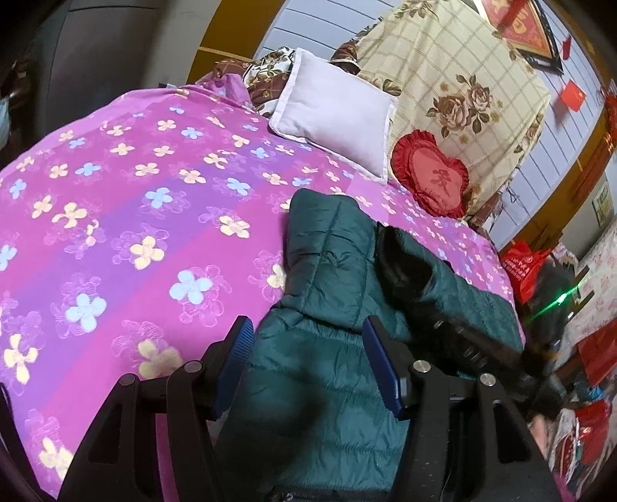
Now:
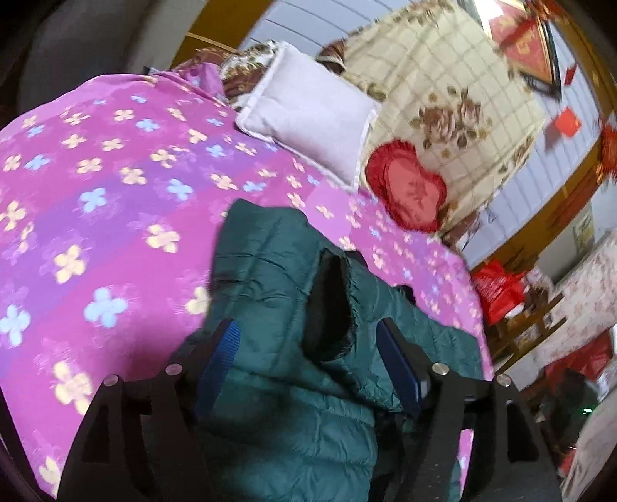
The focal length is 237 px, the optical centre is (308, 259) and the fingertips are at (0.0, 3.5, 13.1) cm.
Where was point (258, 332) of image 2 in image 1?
[339, 290]
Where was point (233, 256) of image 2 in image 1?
[307, 234]
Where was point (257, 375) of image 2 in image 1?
[340, 329]
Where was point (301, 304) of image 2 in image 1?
[370, 268]
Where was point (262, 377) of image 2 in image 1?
[345, 331]
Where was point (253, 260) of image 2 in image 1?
[325, 236]
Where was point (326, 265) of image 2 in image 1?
[382, 237]
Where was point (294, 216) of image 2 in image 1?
[348, 200]
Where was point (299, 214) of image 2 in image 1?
[351, 199]
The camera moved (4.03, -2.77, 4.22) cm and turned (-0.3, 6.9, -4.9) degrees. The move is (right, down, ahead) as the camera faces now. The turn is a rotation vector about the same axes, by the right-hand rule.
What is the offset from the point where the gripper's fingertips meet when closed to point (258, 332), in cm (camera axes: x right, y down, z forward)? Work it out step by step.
Same point in image 1: (339, 290)
Lens distortion: small
Corrected for the turn = (339, 290) rotated by (0.3, -6.9, 4.9) degrees = (308, 290)
Disparity in x = 308 - 258 = 50 px
Pixels from centre = 308 - 308 = 0 px
Depth = (focal length · move right - pixels from centre · move ahead) / disparity = (237 · 4.03 - 0 · 4.22) / 50 = (955.11 - 0) / 50 = 955.11 / 50 = 19.1 cm
Right of the camera ≈ -4.2 cm
Down from the camera ≈ 6.2 cm
Offset = (right, down, depth) - fingertips = (-4.2, 6.2, 19.1) - (0.0, 3.5, 13.1) = (-4.2, 2.7, 6.0) cm
Between the fingers? no
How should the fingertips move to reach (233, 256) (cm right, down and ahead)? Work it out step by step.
Same point in image 1: (307, 234)
Lens distortion: small
Corrected for the turn = (307, 234) rotated by (0.3, -6.9, 4.9) degrees = (281, 231)
Disparity in x = 281 - 233 = 48 px
Pixels from centre = 281 - 308 = -27 px
Depth = (focal length · move right - pixels from centre · move ahead) / disparity = (237 · 4.03 - (-27) · 4.22) / 48 = (955.11 - (-113.94)) / 48 = 1069.05 / 48 = 22.3 cm
Right of the camera ≈ -7.3 cm
Down from the camera ≈ -0.2 cm
Offset = (right, down, depth) - fingertips = (-7.3, -0.2, 22.3) - (0.0, 3.5, 13.1) = (-7.3, -3.7, 9.2) cm
Between the fingers? no
